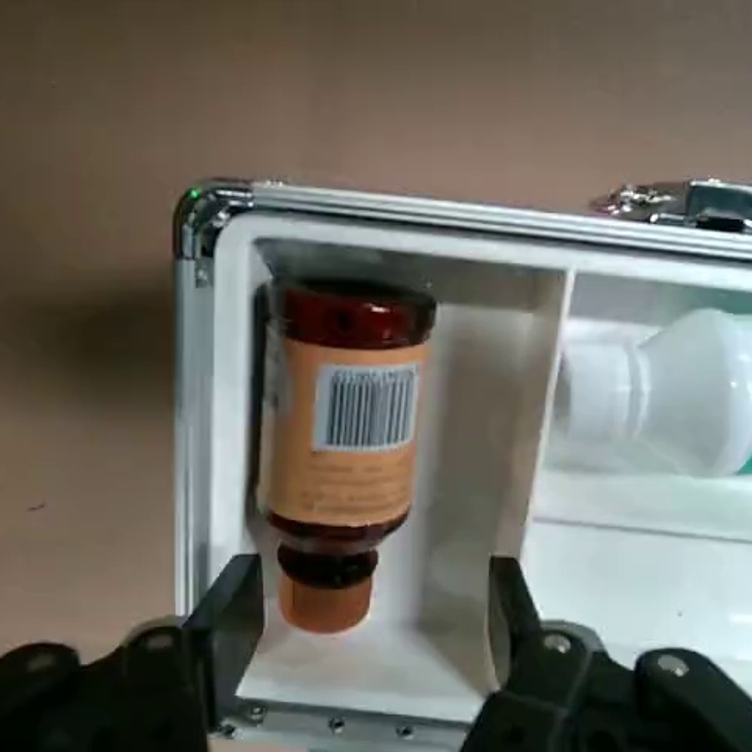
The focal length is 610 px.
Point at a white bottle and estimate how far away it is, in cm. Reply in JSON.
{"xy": [726, 395], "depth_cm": 14.6}
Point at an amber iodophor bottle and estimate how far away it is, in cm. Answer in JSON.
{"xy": [347, 343], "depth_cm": 14.2}
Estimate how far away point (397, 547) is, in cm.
19.4
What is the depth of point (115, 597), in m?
0.305
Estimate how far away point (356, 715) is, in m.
0.183
